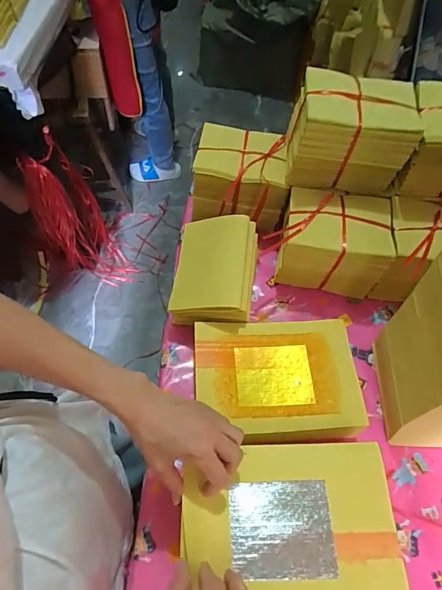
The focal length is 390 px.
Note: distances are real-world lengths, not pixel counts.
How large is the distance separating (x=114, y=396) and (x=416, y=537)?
0.44 metres

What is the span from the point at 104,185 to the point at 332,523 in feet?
4.84

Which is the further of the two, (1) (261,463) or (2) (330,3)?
(2) (330,3)

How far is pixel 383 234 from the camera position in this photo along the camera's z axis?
586 mm

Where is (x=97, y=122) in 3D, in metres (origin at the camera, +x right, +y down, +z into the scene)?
(-0.519, -0.725, 1.625)

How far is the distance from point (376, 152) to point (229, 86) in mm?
1784

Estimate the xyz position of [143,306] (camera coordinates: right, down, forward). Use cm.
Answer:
(-30.2, 4.4, 149.6)

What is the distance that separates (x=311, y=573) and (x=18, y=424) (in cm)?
33.5

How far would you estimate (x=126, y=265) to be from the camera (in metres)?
1.55

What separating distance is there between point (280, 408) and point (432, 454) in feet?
0.78

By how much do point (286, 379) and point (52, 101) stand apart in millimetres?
1246

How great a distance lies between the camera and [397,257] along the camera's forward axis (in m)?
0.57

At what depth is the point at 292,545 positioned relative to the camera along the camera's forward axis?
15.86 inches

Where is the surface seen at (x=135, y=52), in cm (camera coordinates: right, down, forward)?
(-27.6, -78.6, 125.1)

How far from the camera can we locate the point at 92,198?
135.7 centimetres

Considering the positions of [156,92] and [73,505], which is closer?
[73,505]

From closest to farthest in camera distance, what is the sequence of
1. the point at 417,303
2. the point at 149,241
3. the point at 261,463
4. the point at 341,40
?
the point at 261,463
the point at 417,303
the point at 341,40
the point at 149,241

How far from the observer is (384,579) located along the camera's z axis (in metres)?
0.39

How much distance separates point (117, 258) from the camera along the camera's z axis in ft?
5.08

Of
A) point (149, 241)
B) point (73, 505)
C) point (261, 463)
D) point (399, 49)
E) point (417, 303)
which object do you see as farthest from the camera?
point (149, 241)

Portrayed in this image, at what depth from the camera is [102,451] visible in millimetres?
506

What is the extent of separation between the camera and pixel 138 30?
1.26 meters

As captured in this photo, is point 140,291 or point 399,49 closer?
point 399,49
